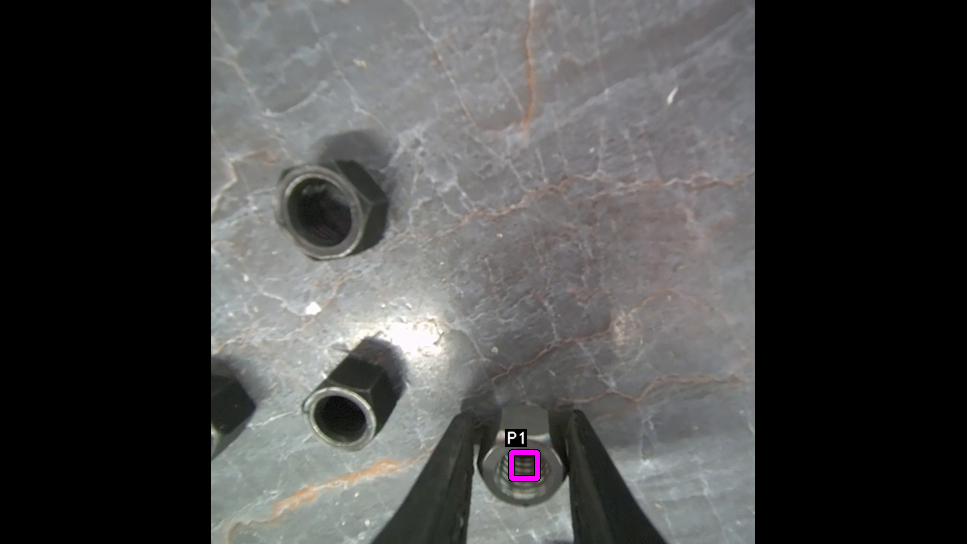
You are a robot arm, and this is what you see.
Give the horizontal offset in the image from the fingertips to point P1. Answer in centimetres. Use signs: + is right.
+0.2
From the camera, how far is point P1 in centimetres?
9.5
